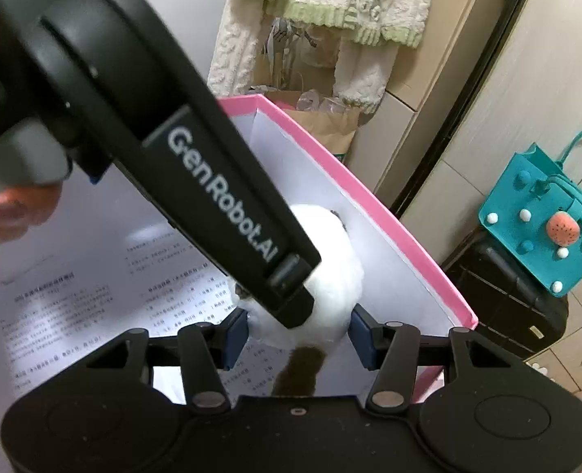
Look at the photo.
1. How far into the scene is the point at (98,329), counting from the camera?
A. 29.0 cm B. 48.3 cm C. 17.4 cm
C.
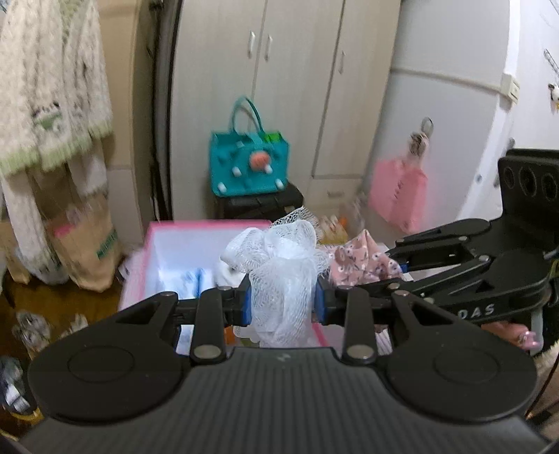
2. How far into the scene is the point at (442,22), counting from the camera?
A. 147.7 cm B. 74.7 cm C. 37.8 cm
B.
